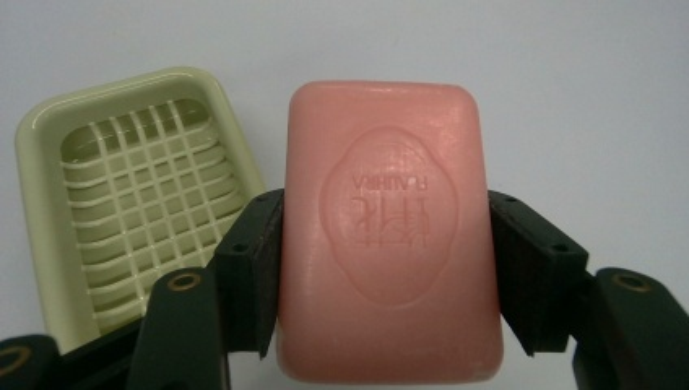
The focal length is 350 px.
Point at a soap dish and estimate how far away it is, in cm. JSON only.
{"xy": [140, 176], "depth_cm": 15.7}
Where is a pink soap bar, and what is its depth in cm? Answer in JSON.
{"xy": [389, 319], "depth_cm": 6.9}
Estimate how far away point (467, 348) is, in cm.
7.0
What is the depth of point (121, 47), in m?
0.201
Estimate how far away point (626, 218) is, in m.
0.198
